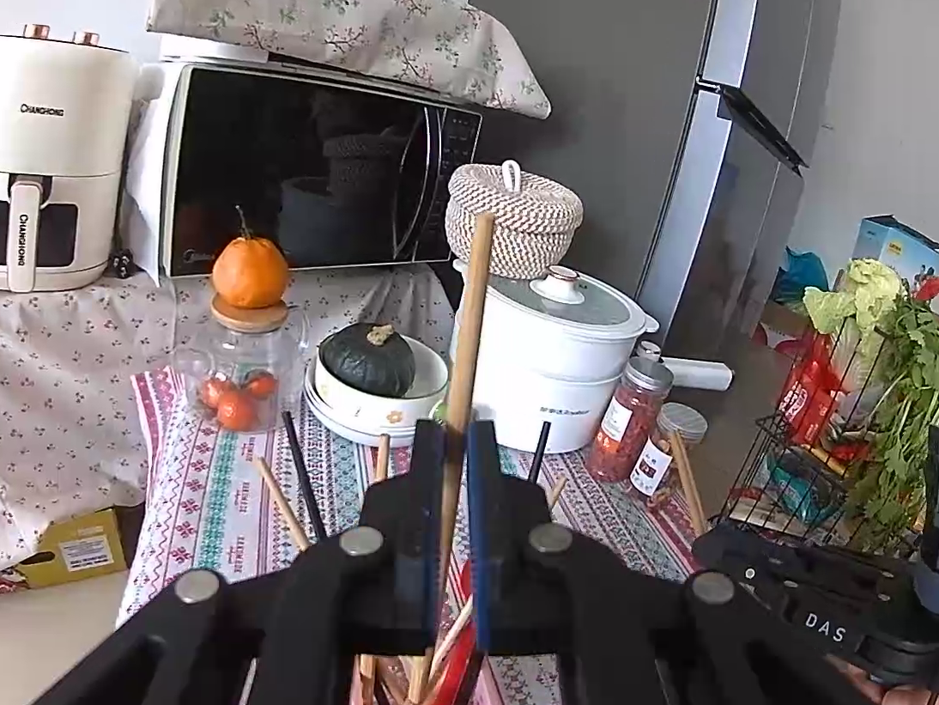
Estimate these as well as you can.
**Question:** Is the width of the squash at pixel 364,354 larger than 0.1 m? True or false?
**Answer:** False.

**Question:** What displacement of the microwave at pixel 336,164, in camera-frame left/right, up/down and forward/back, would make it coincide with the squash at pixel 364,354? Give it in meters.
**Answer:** 0.056 m right, 0.228 m down, 0.098 m back.

